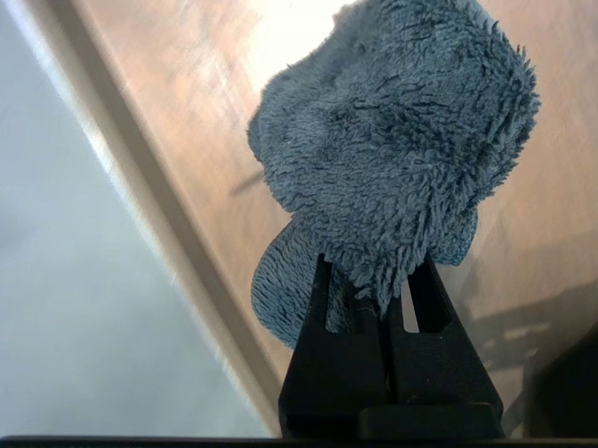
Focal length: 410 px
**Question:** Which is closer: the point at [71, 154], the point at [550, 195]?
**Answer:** point at [71, 154]

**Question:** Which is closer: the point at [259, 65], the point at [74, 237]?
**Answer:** point at [74, 237]

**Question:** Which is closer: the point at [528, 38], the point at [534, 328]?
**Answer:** point at [528, 38]

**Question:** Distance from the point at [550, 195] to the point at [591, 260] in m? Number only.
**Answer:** 0.119

